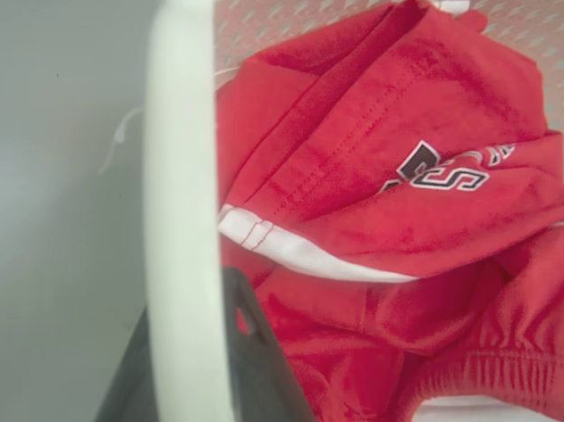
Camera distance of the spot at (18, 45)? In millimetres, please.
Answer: ~329 millimetres
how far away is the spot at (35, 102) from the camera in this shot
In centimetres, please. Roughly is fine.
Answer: ~33 centimetres
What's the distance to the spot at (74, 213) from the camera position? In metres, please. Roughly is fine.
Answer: ~0.34 metres
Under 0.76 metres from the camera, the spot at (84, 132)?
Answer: yes
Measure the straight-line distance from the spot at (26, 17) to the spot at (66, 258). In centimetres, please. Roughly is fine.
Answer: ~20 centimetres
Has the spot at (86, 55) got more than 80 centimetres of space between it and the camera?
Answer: no
